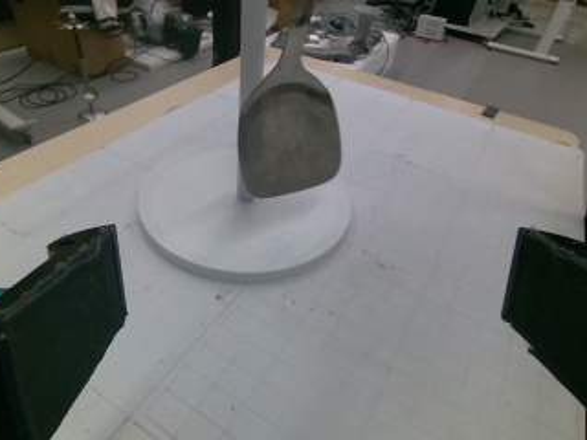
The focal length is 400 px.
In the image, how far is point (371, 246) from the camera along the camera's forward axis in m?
0.380

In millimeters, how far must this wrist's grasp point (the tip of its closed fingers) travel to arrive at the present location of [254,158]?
199

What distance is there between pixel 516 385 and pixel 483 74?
2996 millimetres

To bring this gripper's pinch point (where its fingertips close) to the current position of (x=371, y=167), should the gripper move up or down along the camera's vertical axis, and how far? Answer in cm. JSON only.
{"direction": "up", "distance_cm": 7.0}

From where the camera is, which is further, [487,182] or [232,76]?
[232,76]

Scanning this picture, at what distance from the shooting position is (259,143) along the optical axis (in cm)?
29.6

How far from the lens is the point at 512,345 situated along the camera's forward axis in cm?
31.4

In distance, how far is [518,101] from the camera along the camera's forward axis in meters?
2.484

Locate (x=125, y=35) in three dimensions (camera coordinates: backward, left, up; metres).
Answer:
(-2.270, 0.982, 1.079)

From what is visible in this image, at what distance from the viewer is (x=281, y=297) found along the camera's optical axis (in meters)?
0.323

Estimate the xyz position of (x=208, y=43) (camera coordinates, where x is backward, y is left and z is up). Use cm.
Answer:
(-253.4, 55.1, 114.1)

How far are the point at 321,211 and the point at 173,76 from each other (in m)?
2.105

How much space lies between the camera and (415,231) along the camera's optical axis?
40.4 centimetres

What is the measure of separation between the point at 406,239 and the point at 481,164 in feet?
0.672

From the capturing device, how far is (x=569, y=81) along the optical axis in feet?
9.441

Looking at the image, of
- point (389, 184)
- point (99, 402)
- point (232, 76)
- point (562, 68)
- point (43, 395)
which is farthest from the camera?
point (562, 68)

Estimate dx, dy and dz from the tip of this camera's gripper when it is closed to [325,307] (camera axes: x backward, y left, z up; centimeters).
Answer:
(-20.7, -2.2, -6.2)

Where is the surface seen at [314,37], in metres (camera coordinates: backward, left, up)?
(-2.267, -0.118, 1.038)

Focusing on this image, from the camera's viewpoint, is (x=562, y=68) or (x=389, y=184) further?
(x=562, y=68)

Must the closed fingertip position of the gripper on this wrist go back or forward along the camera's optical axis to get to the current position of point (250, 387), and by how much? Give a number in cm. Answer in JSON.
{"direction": "forward", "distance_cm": 14.9}

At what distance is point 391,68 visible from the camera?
2.696 metres

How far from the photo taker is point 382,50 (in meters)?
2.265

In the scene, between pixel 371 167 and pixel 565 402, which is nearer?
pixel 565 402

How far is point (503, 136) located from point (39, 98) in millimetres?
2047

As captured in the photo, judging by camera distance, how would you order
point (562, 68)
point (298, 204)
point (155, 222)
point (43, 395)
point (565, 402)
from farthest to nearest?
point (562, 68) → point (298, 204) → point (155, 222) → point (565, 402) → point (43, 395)

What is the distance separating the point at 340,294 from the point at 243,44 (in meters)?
0.212

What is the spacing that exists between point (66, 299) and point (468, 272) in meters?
0.365
